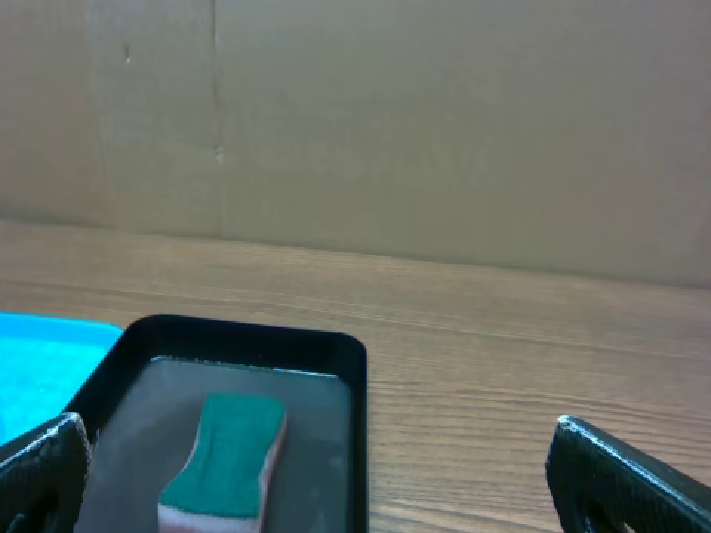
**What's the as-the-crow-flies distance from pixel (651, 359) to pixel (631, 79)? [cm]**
Somewhere around 28.9 centimetres.

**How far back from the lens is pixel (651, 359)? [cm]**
47.7 centimetres or so.

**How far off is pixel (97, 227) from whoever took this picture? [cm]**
Somewhere near 62.2 centimetres.

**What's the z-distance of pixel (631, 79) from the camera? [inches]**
About 20.7 inches.

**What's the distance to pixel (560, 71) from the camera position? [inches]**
20.6 inches.

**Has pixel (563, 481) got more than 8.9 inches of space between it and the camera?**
No

